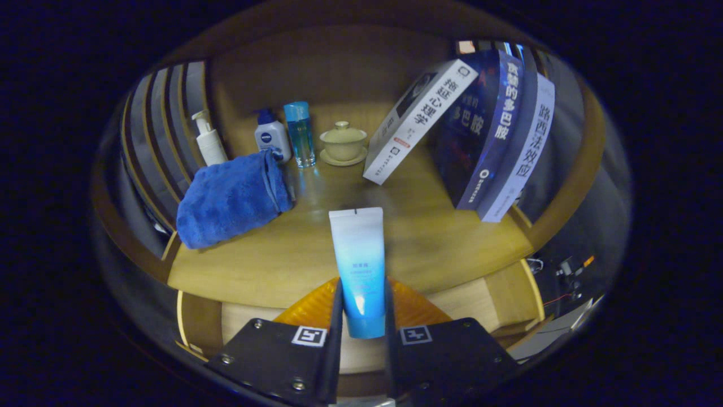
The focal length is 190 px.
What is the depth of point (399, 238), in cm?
21.3
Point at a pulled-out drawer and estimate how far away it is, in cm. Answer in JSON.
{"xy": [480, 299], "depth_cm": 24.3}
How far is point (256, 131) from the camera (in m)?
0.275
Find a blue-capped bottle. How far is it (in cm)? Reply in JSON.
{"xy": [271, 139], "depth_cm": 29.5}
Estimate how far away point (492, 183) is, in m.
0.199
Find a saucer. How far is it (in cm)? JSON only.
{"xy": [336, 163], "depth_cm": 31.4}
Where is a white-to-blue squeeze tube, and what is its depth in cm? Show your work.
Pixel: (358, 254)
Opposite edges: (339, 276), (385, 271)
Span in the image = sqrt((385 - 339)^2 + (276 - 271)^2) = 46 px
Actual span ≈ 3.3 cm
Depth = focal length * actual span / span in the image = 190 * 3.3 / 46 = 13.6 cm
